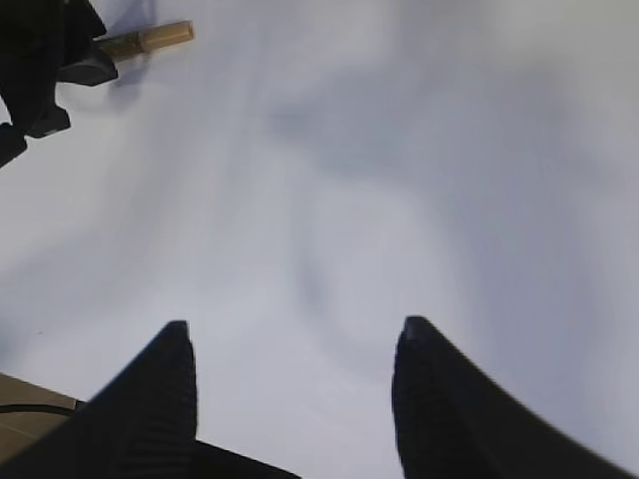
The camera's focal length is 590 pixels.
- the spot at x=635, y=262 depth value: 34 cm
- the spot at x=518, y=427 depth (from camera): 8 cm
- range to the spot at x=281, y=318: 37 cm
